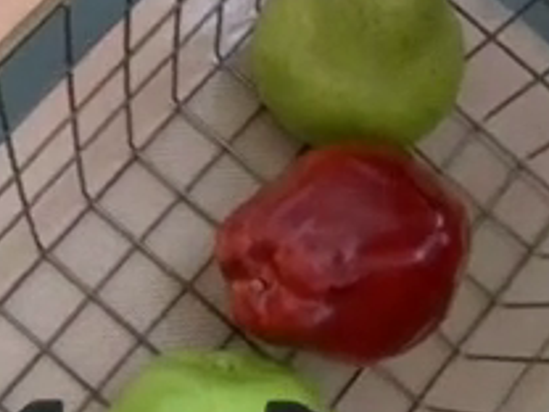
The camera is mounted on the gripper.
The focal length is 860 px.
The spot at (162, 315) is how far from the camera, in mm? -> ~335 millimeters
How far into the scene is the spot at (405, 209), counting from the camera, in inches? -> ~11.7 inches
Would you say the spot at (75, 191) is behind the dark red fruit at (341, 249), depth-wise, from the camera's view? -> yes
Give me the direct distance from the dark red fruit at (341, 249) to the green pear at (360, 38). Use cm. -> ~7.8 centimeters
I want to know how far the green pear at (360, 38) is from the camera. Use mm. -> ~316 millimeters
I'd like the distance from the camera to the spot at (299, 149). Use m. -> ~0.375 meters
